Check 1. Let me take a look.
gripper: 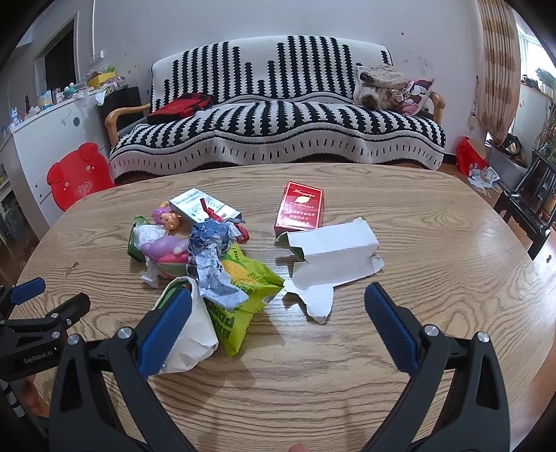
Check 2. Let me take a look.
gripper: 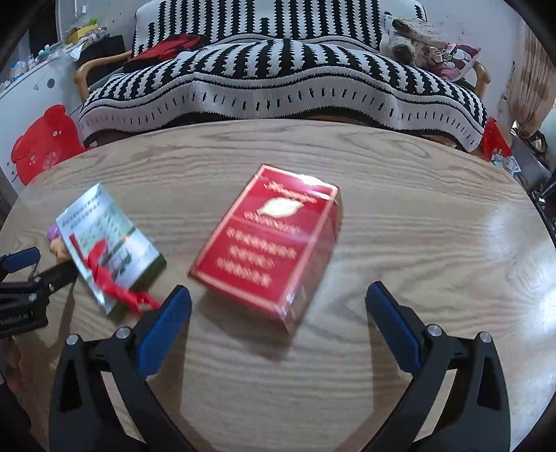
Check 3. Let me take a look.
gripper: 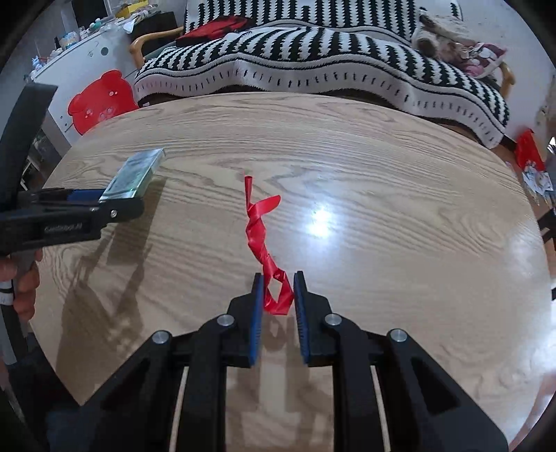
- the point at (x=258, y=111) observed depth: 0.30 m
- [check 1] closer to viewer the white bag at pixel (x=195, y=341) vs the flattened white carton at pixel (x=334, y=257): The white bag
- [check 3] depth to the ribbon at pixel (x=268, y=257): 0.12 m
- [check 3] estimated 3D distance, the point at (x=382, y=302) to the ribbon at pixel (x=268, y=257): 0.11 m
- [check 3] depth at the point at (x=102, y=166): 0.29 m
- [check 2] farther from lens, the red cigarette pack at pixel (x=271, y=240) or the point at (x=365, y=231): The point at (x=365, y=231)
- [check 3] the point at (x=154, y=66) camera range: 0.61 m
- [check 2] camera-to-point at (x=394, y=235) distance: 0.14 m
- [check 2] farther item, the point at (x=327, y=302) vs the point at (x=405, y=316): The point at (x=327, y=302)
